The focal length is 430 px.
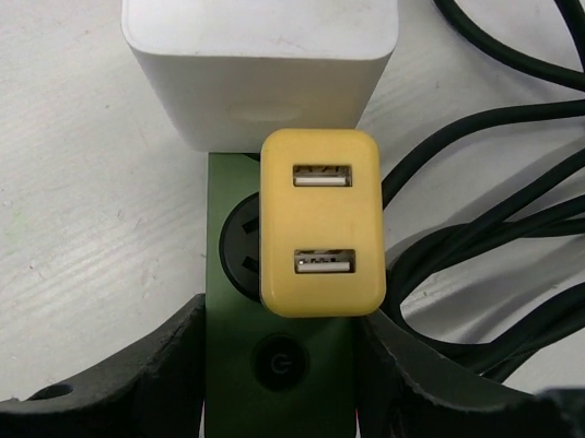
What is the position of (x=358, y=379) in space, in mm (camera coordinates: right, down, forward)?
(18, 44, 114)

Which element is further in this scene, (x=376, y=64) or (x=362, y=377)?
(x=362, y=377)

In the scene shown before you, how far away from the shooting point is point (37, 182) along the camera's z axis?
0.168 m

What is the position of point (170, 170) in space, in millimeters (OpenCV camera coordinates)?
(-49, -19, 173)

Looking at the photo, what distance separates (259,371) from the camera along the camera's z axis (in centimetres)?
12.1

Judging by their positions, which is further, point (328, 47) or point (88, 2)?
point (88, 2)

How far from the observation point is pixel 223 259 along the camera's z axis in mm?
126

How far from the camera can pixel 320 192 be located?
88mm

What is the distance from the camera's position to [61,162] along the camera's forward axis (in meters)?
0.169

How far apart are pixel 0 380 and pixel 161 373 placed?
115 mm

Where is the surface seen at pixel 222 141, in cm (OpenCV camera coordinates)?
(-2.0, -2.2, 12.5)

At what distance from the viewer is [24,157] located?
168 mm

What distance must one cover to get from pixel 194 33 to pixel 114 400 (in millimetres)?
66

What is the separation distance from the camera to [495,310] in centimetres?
18.2

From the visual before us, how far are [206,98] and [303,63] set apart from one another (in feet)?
0.088

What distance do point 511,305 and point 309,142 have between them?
0.142 metres

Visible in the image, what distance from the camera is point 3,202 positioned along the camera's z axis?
0.543ft

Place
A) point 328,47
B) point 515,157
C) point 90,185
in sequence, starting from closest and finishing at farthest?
point 328,47 < point 90,185 < point 515,157

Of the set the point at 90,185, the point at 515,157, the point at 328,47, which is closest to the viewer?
the point at 328,47

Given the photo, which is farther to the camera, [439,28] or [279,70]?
[439,28]

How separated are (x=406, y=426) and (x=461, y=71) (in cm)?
17.2

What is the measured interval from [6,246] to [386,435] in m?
0.155

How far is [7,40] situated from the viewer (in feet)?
0.565
